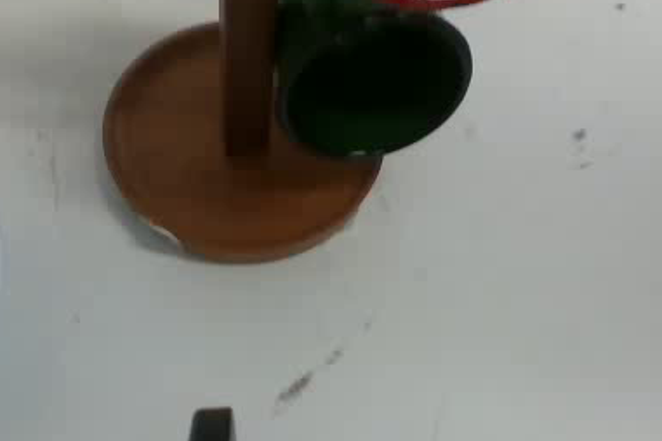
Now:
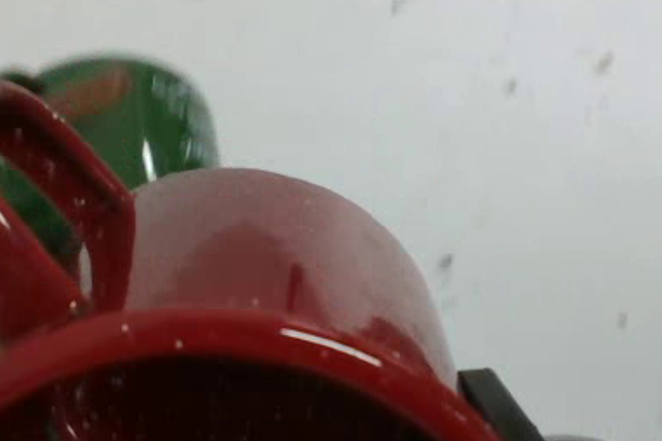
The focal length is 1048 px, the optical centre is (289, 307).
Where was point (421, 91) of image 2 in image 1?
[548, 10]
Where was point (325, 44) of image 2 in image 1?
out of view
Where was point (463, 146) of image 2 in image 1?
[585, 50]
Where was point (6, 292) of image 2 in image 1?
moved
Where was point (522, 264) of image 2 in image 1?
[641, 136]
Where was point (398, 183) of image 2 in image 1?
[536, 76]
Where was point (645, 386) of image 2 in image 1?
out of view
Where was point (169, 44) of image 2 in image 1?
out of view
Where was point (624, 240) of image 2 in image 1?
out of view
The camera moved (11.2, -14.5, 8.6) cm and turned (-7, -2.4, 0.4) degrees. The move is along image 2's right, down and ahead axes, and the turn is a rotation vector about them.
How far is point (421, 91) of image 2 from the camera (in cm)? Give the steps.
Match in image 1: (548, 10)
Lens distortion: small
Corrected for the turn = (548, 10) rotated by (7, 2.4, -0.4) degrees = (605, -141)
Parallax in y = -141 - 91 = -232 px
Pixels from centre = -141 - 307 = -448 px
Depth = (focal length × move down - pixels from centre × move ahead) / parallax = (1048 × (-14.5) - (-448) × 8.6) / (-232) = (-15196 - (-3852.8)) / (-232) = -11343.2 / (-232) = 48.9 cm
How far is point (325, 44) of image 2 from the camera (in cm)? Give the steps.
Match in image 1: out of view, so can't triangulate
Depth ≈ 50.4 cm
